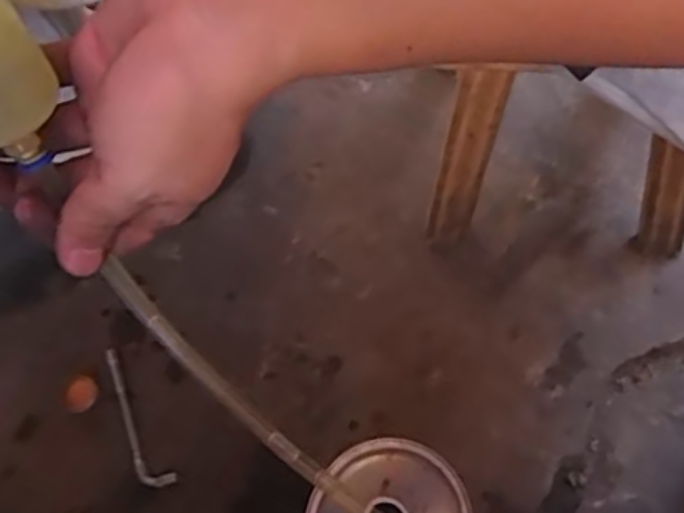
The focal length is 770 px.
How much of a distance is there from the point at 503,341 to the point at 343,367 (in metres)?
0.129

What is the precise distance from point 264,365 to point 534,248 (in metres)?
0.241

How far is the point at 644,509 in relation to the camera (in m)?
0.580

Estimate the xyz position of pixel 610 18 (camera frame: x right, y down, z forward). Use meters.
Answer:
(0.085, -0.075, 0.227)

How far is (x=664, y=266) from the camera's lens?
24.51 inches

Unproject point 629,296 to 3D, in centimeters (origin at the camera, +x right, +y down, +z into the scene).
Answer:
(23.9, 3.3, 62.2)

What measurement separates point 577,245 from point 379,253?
0.554ft

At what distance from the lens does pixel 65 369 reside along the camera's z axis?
660mm

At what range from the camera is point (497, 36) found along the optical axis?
0.242m

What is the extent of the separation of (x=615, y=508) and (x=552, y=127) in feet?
1.046

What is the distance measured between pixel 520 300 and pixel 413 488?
10.11 inches

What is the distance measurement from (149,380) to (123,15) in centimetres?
40.1

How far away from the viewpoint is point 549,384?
0.604 meters

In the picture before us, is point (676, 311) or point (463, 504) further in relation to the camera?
point (676, 311)

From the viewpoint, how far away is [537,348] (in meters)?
0.612

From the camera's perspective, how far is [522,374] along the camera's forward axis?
0.606 metres

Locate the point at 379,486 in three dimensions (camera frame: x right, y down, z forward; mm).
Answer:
(21, 116, 413)

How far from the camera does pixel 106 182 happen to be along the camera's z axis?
280 mm

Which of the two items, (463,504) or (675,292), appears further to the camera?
(675,292)

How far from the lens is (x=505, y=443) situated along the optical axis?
0.587m
